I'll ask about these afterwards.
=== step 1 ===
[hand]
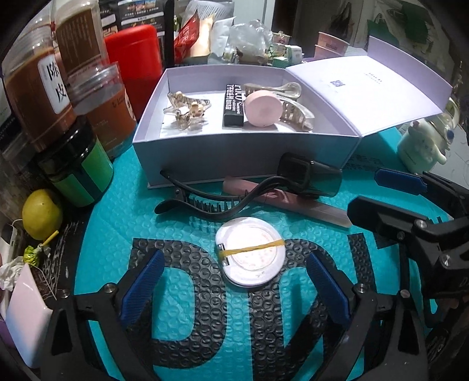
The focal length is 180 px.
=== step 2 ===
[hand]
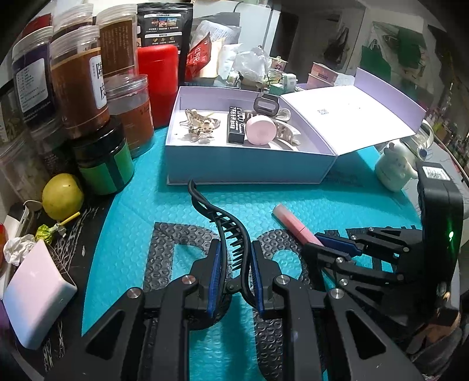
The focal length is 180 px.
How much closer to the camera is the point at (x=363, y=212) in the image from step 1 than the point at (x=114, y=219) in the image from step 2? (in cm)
8.2 centimeters
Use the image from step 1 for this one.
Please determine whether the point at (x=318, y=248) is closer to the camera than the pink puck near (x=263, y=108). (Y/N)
Y
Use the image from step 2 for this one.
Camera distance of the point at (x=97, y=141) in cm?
13.8 centimeters
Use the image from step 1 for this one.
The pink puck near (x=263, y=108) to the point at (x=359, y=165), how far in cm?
16.0 centimeters
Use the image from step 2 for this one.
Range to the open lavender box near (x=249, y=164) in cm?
20.5 centimeters
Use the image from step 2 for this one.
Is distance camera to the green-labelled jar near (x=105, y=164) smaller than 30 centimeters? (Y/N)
Y
